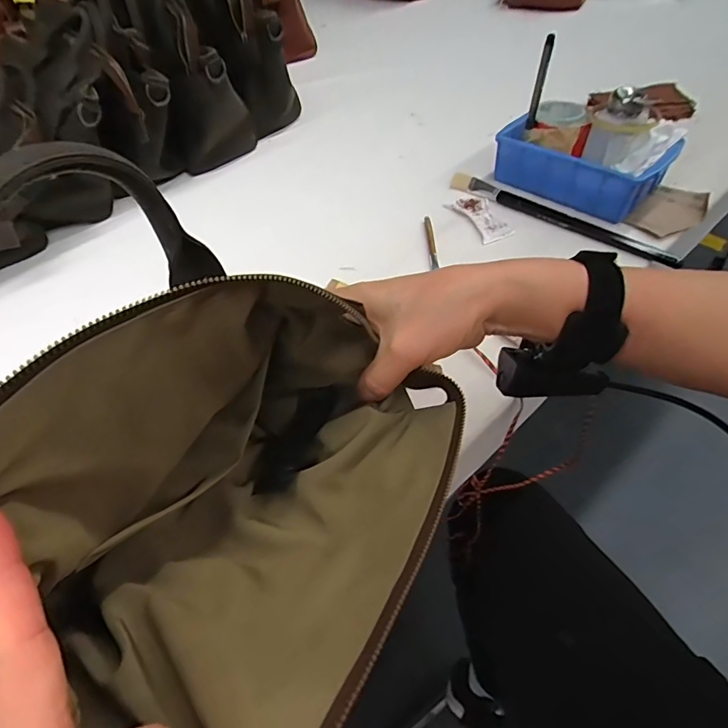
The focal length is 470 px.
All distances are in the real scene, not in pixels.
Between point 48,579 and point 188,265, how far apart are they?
14.4 centimetres

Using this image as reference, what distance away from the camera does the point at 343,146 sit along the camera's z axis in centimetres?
75.3

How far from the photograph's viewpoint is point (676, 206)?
1.962ft

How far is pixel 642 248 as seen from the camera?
532 millimetres

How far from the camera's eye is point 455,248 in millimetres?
556

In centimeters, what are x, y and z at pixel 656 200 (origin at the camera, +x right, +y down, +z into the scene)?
(39.4, -22.1, 62.8)

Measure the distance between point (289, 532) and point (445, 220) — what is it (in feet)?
1.489

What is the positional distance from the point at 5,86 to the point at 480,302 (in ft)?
2.137

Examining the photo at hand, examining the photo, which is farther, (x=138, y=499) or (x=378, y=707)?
(x=378, y=707)

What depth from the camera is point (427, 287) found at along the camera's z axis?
0.267m

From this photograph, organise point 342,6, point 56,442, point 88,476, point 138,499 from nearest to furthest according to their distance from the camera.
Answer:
point 56,442 < point 88,476 < point 138,499 < point 342,6

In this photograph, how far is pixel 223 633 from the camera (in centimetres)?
19.0

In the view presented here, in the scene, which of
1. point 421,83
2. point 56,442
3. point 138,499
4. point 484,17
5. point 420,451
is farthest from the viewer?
point 484,17

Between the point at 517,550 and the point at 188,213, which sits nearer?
the point at 517,550

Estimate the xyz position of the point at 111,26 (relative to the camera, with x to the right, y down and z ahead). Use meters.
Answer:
(-0.314, -0.418, 0.577)

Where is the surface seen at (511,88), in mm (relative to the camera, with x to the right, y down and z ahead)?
(236, -441, 746)

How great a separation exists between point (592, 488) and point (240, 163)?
27.29 inches

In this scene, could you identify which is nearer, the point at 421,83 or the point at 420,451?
the point at 420,451

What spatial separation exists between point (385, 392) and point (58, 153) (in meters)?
0.195

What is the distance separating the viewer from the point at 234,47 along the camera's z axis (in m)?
0.666

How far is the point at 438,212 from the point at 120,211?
43.7cm

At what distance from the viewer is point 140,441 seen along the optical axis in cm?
21.8

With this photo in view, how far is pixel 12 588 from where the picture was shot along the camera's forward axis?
0.140 m
